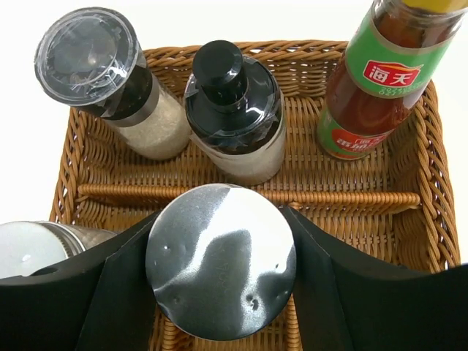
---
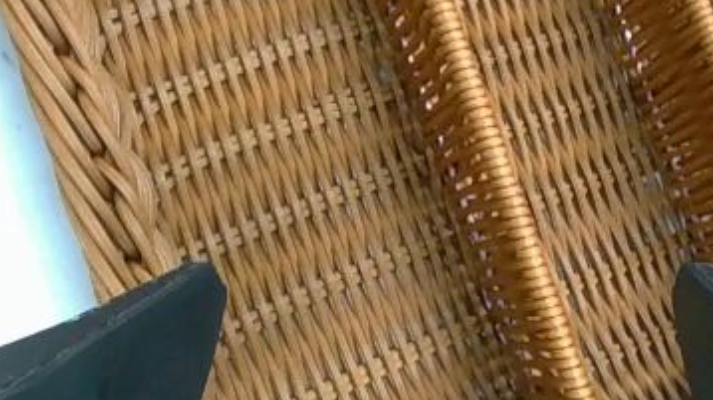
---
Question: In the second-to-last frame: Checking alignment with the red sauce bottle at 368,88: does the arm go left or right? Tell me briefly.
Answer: It's right for the red sauce bottle at 368,88.

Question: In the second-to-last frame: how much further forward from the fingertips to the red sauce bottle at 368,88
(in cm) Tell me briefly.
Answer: Something like 4.1 cm.

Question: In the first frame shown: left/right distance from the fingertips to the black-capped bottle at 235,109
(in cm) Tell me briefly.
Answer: Probably 0.6 cm to the right.

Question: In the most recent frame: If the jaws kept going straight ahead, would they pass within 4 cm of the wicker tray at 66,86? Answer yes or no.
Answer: No

